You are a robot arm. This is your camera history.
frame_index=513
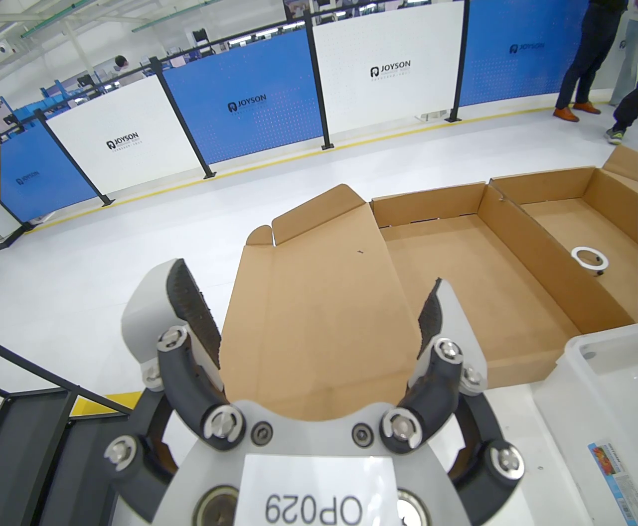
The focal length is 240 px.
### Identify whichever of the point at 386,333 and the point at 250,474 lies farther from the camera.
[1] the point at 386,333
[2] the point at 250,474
[1] the point at 386,333

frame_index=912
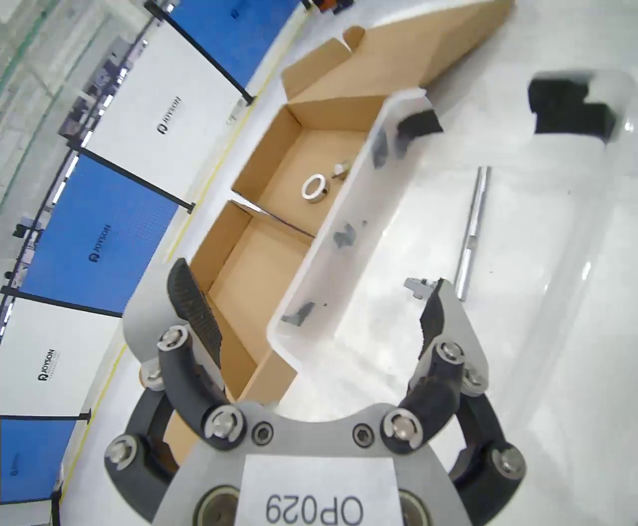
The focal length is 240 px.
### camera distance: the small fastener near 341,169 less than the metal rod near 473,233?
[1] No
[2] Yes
[1] No

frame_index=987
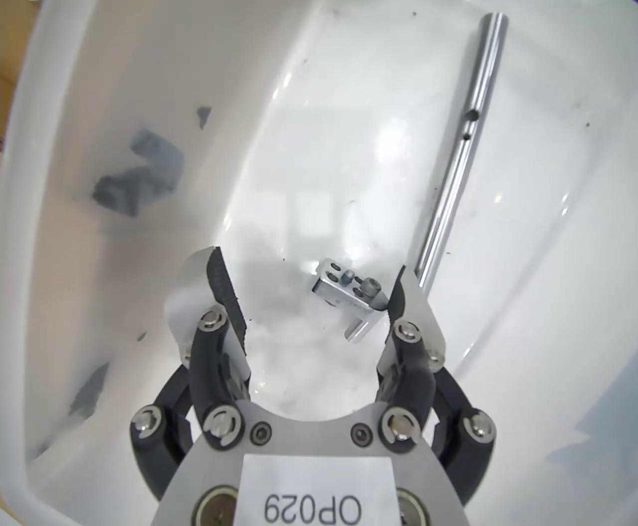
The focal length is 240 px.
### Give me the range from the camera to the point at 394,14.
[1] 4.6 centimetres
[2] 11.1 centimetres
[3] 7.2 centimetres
[2] 11.1 centimetres

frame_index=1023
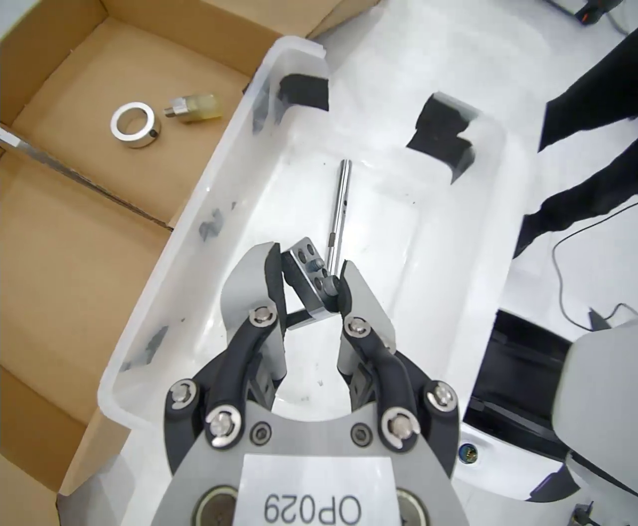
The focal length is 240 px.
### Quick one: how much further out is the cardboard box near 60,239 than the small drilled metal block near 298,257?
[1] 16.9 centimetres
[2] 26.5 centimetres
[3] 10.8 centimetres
[3] 10.8 centimetres

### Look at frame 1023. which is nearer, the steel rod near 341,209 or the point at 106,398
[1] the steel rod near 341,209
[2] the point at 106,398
[2] the point at 106,398

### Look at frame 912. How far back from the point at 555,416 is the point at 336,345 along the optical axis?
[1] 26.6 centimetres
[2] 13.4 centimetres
[2] 13.4 centimetres

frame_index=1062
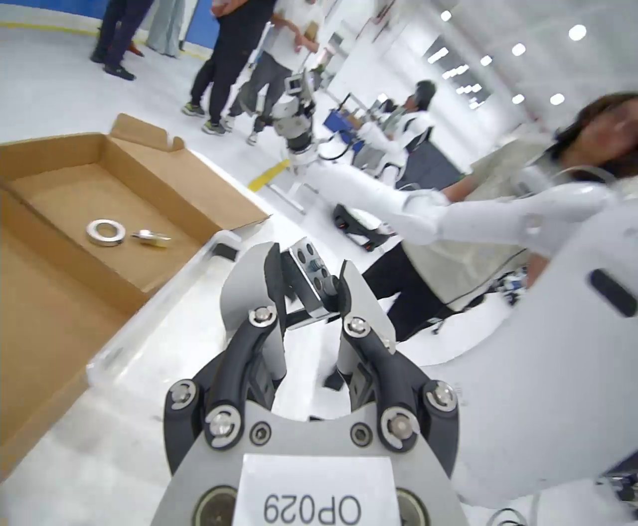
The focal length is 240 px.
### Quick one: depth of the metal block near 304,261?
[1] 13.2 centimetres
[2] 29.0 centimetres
[1] 13.2 centimetres

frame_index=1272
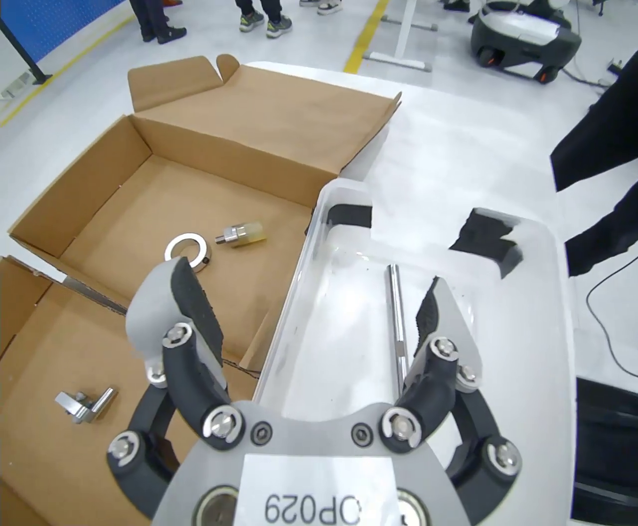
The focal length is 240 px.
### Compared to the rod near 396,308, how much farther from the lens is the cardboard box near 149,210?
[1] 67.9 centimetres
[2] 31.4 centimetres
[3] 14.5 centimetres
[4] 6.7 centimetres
[4] 6.7 centimetres

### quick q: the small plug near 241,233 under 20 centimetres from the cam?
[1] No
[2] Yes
[1] No

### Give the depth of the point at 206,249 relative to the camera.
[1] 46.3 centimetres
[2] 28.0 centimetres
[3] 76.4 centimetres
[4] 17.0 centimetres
[2] 28.0 centimetres

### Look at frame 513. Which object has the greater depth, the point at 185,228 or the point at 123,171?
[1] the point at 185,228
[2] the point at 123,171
[2] the point at 123,171

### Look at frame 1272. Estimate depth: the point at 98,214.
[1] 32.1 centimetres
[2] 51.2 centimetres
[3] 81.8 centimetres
[1] 32.1 centimetres

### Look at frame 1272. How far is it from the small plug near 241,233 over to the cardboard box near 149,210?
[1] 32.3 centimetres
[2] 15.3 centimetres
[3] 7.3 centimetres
[2] 15.3 centimetres

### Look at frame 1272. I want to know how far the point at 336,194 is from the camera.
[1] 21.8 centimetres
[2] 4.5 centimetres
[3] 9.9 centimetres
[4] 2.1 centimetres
[1] 21.8 centimetres

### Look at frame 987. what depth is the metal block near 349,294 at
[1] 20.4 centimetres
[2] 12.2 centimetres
[2] 12.2 centimetres

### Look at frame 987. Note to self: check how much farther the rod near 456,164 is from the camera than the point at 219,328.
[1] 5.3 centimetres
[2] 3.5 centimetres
[2] 3.5 centimetres

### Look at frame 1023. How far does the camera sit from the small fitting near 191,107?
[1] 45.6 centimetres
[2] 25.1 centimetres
[2] 25.1 centimetres

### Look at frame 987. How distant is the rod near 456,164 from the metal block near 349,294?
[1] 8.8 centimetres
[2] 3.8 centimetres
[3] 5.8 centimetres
[1] 8.8 centimetres

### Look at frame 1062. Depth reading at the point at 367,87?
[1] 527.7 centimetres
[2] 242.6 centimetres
[1] 527.7 centimetres

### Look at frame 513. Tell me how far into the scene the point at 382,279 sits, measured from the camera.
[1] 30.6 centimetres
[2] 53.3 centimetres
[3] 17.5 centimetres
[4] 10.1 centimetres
[1] 30.6 centimetres

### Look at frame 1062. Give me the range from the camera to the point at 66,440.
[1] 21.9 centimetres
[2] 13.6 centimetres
[1] 21.9 centimetres

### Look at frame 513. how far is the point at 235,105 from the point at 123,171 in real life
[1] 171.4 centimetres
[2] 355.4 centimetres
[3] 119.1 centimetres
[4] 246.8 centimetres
[1] 171.4 centimetres

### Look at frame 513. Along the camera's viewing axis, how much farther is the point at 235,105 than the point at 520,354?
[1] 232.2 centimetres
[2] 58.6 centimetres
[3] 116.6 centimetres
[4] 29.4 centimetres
[1] 232.2 centimetres

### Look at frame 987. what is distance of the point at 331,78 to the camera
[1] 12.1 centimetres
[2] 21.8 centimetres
[1] 12.1 centimetres

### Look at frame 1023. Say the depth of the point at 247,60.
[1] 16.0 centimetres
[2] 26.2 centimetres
[2] 26.2 centimetres

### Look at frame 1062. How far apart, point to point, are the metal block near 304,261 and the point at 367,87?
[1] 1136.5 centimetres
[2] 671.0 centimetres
[2] 671.0 centimetres

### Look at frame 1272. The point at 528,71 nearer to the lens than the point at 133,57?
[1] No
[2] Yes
[2] Yes

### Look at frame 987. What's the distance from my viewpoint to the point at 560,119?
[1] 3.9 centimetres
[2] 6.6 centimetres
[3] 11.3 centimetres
[3] 11.3 centimetres

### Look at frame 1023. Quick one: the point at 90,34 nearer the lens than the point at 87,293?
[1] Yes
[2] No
[2] No

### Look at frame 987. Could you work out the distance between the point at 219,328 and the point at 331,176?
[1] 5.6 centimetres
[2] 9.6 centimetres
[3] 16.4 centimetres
[2] 9.6 centimetres

